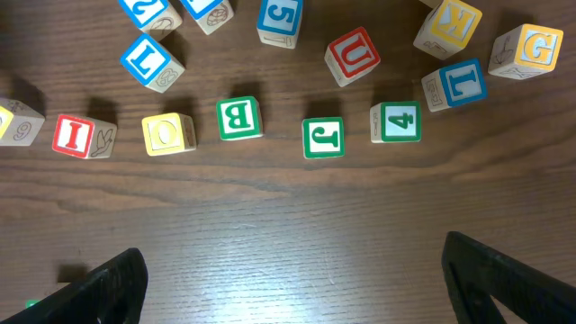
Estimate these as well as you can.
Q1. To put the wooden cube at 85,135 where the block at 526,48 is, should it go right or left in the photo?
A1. Right

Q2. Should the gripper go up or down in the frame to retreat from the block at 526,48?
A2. Down

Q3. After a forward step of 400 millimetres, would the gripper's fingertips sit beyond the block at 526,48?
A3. Yep

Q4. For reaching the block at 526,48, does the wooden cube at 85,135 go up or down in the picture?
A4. Up

